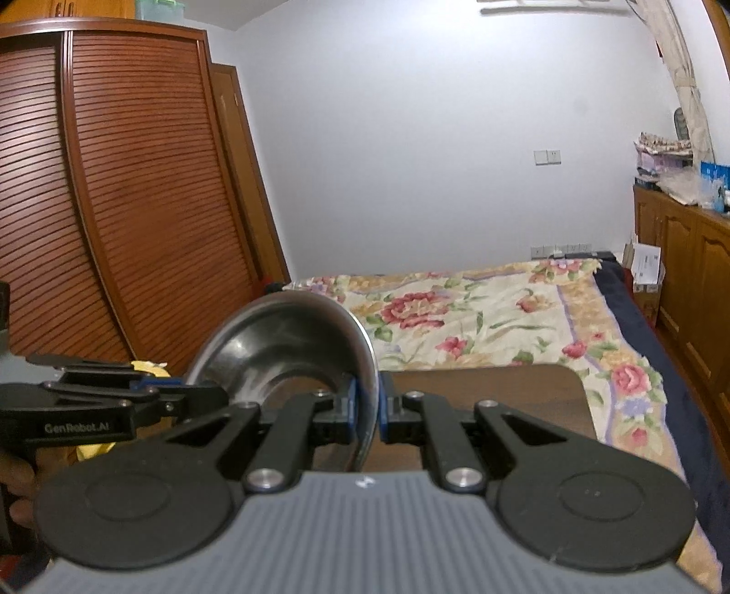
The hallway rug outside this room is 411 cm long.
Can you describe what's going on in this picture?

A black gripper is holding a shiny metal bowl up in front of a brown surface. Behind it is a bedroom with a flower-patterned cover on the bed, a tall reddish-brown slatted wardrobe on the left and wooden cabinets on the right. The walls are plain and pale.

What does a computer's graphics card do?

It processes and produces the images that are shown on the screen.

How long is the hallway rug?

411 cm.

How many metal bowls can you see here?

Just one.

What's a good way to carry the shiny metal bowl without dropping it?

Grip it firmly by the rim and keep it steady as you move.

Which is closest to the camera between the surface at 497,278 and the bed located at 479,311?

bed located at 479,311

What is the distance between the camera and the surface at 605,104? Give it in m.

1.41

